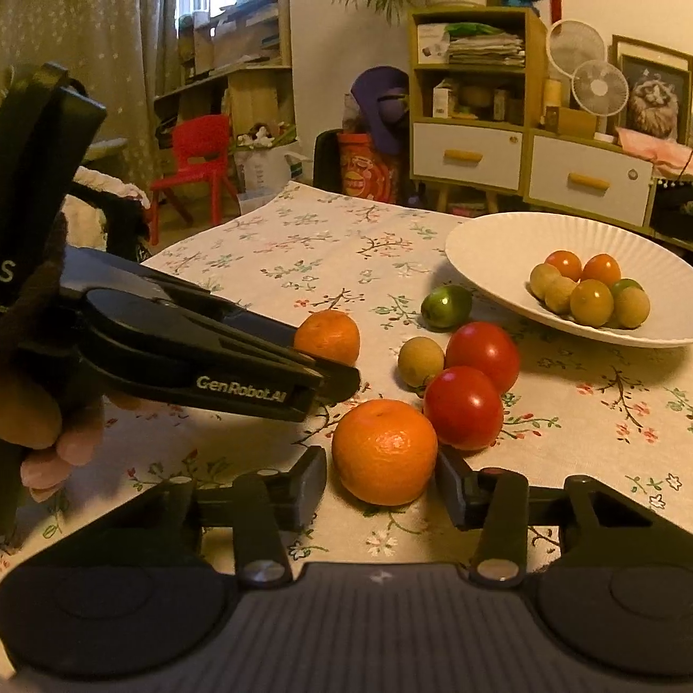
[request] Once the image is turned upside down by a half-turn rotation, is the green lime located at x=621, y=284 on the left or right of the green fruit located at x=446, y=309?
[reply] left
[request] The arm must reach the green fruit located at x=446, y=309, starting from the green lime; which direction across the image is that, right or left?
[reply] left
